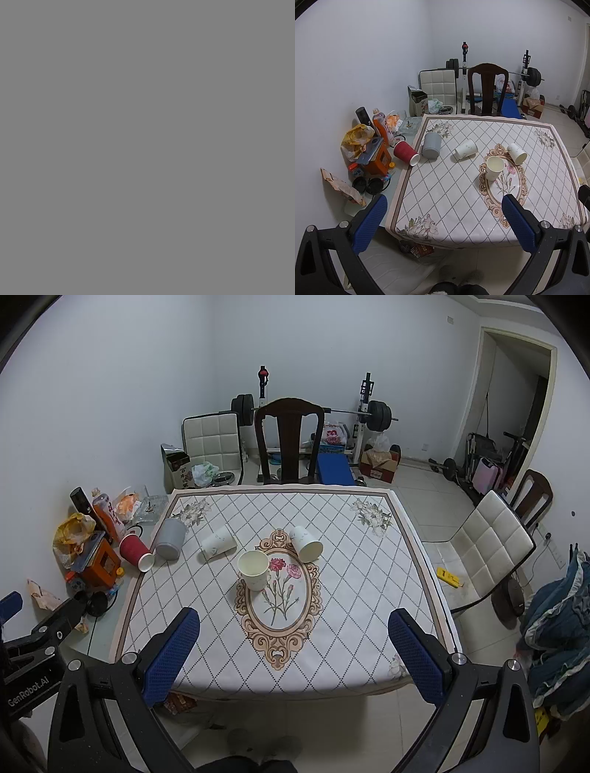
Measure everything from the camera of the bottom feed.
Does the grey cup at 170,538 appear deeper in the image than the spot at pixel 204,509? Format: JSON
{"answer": false}
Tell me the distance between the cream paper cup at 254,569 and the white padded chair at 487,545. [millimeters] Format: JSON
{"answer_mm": 1105}
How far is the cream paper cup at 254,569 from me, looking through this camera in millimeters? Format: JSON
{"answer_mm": 516}
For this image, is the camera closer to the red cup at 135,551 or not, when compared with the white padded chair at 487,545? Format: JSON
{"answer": true}
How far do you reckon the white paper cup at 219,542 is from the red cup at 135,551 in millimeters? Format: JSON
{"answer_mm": 263}
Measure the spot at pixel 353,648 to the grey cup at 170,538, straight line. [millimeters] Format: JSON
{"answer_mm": 563}
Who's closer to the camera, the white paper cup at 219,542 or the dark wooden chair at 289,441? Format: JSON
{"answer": "white paper cup"}
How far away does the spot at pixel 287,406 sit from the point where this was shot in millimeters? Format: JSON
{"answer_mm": 1171}
